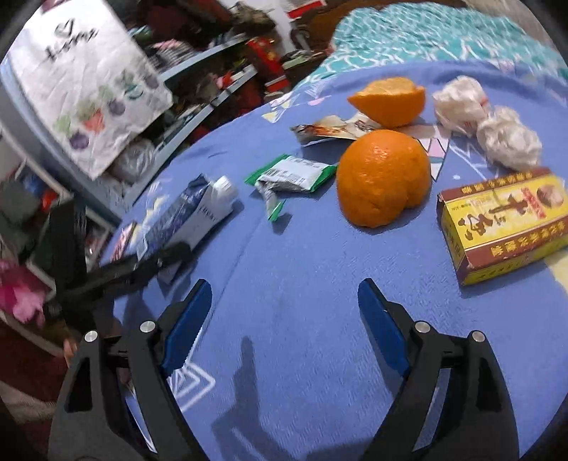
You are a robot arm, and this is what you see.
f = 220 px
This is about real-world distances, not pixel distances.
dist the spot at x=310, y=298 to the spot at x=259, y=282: 45 mm
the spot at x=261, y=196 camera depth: 237 mm
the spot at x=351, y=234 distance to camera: 155 mm
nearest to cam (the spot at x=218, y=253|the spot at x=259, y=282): The spot at x=259, y=282
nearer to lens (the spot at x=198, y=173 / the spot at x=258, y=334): The spot at x=258, y=334
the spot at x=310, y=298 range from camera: 139 mm
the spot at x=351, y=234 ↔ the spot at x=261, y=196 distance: 117 mm
